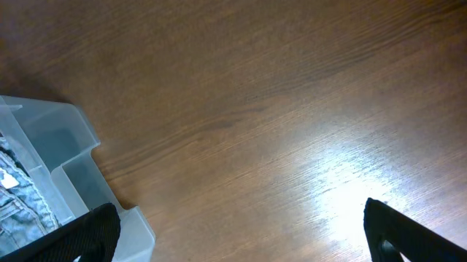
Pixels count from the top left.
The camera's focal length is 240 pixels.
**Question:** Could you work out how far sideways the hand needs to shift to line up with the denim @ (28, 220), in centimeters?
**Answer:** left: 20.7

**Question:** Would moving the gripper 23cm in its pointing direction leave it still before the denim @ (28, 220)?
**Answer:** No

